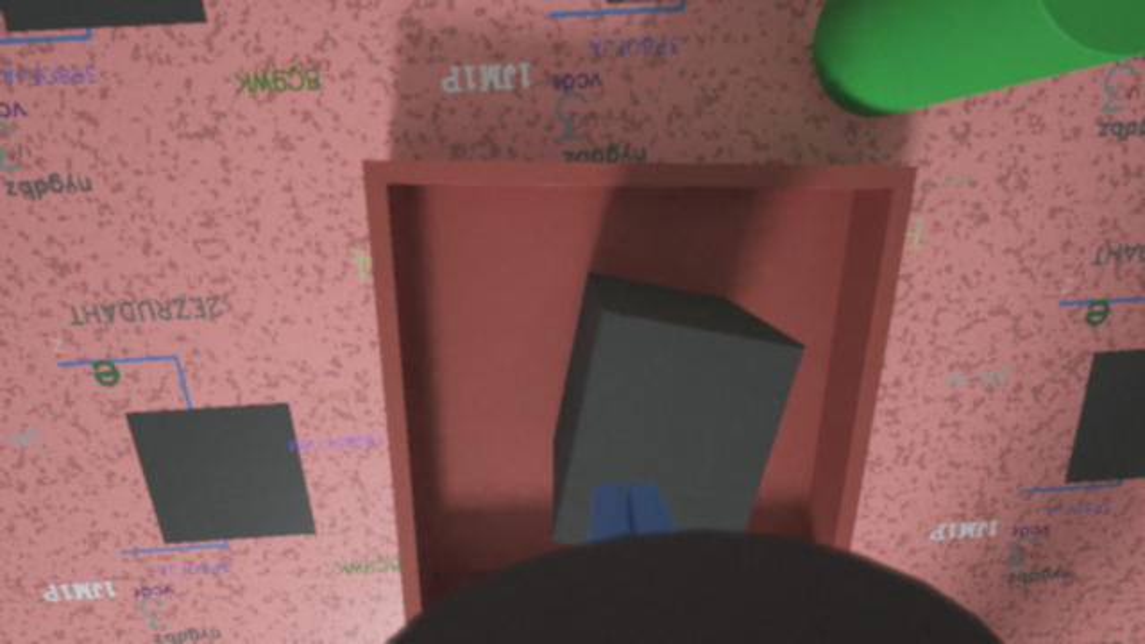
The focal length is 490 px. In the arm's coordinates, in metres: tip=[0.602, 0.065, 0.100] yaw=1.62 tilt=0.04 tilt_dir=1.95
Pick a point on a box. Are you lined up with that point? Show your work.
Box: at (668, 405)
Going straight down, the gripper lands at: (605, 419)
Error right in the picture ≈ 0.017 m
Error up in the picture ≈ 0.004 m
Picture right, in the arm's axes = (cos(yaw), sin(yaw)) = (cos(1.62), sin(1.62)) = (-0.049, 0.999)
Picture up, in the arm's axes = (-sin(yaw), cos(yaw)) = (-0.999, -0.049)
Move = error right · picture right + error up · picture up = 0.017 · (-0.049, 0.999) + 0.004 · (-0.999, -0.049) = (-0.005, 0.017) m
Target = tip + move = (0.602, 0.065) + (-0.005, 0.017) = (0.597, 0.082) m
Length of the move = √((-0.005)² + 0.017²) = 0.018 m
Lined up (within 0.02 m)? 0.018 < 0.02, so yes
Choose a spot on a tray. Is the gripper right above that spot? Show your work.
Tray: at (517, 312)
Going straight down, the gripper lands at: (605, 419)
Error right in the picture ≈ -0.029 m
Error up in the picture ≈ 0.016 m
Picture right, in the arm's axes = (cos(yaw), sin(yaw)) = (cos(1.62), sin(1.62)) = (-0.049, 0.999)
Picture up, in the arm's axes = (-sin(yaw), cos(yaw)) = (-0.999, -0.049)
Move = error right · picture right + error up · picture up = -0.029 · (-0.049, 0.999) + 0.016 · (-0.999, -0.049) = (-0.015, -0.030) m
Target = tip + move = (0.602, 0.065) + (-0.015, -0.030) = (0.587, 0.035) m
Length of the move = √((-0.015)² + (-0.030)²) = 0.034 m
Lined up (within 0.02 m)? 0.034 ≥ 0.02, so no
